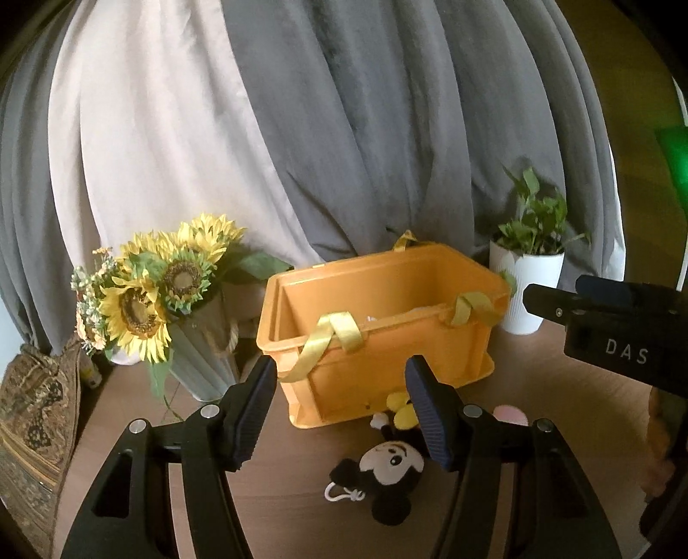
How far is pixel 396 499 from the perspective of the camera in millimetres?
180

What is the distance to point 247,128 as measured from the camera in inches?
15.00

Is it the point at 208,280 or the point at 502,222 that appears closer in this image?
the point at 208,280

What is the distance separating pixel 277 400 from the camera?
355 mm

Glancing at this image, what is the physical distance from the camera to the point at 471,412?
0.073 meters

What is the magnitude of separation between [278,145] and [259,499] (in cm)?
51.8

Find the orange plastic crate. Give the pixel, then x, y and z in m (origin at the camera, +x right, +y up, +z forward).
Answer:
(379, 331), at (0.037, -0.038, 0.253)

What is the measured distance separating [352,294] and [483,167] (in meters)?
0.355

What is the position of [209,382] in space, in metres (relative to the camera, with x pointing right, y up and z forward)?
(-0.195, -0.133, 0.341)

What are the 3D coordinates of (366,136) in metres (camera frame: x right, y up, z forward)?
(0.039, 0.243, 0.361)

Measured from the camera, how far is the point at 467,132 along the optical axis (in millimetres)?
398

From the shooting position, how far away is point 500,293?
25.8 centimetres

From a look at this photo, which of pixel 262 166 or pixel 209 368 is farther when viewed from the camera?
pixel 262 166

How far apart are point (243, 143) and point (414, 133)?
296 millimetres

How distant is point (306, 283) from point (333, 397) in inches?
7.03

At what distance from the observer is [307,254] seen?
0.478 metres

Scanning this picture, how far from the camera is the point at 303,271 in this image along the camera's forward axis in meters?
0.399

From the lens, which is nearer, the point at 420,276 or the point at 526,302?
the point at 526,302

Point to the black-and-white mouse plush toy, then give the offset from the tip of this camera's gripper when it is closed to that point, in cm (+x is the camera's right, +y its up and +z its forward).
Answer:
(389, 469), offset (4.4, -12.5, 6.6)
